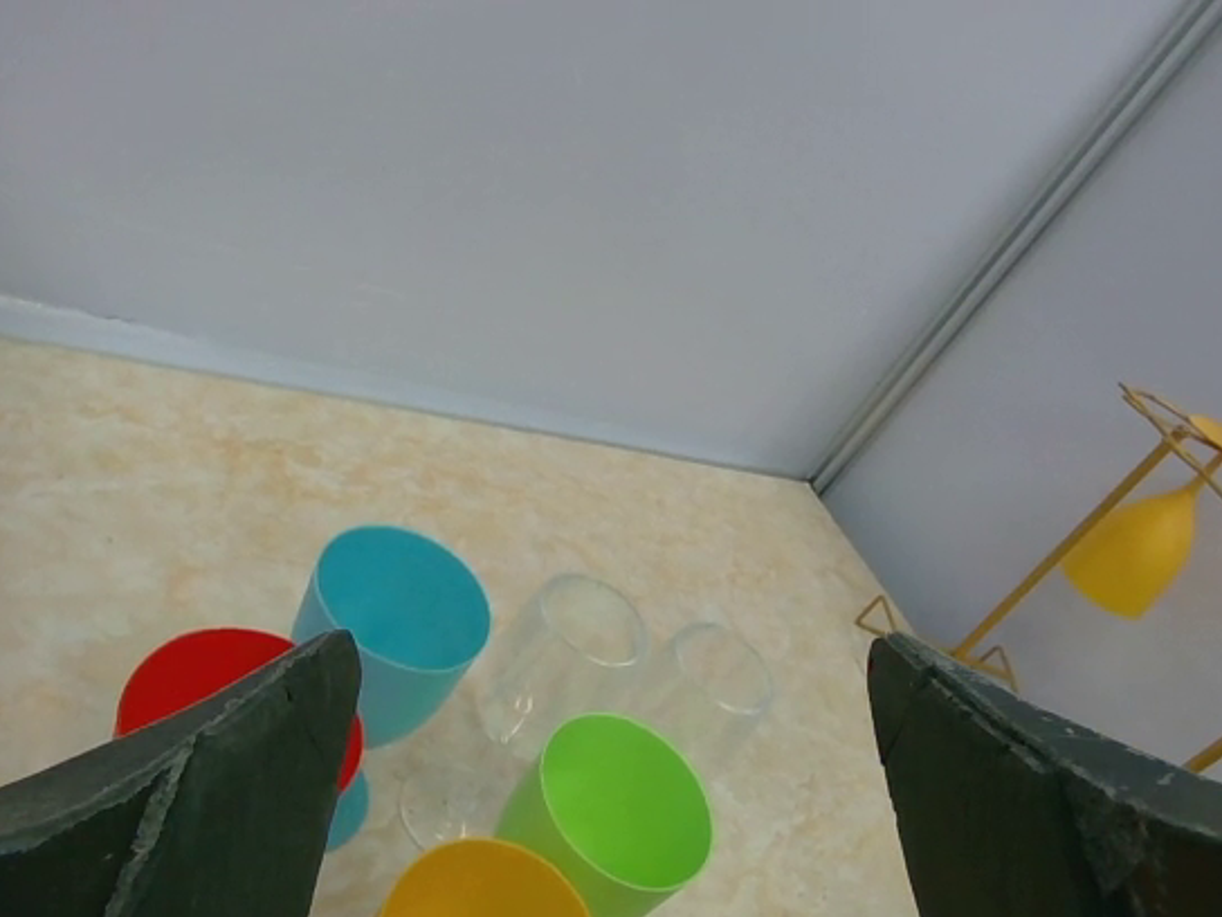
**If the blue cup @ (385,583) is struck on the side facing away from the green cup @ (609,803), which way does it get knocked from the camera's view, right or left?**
Right

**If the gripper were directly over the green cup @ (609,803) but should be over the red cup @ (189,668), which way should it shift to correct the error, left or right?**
Left

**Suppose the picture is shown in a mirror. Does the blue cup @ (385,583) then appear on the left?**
No

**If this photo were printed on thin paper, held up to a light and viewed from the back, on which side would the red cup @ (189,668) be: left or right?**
Right

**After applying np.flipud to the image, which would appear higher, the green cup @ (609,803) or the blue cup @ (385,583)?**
The green cup

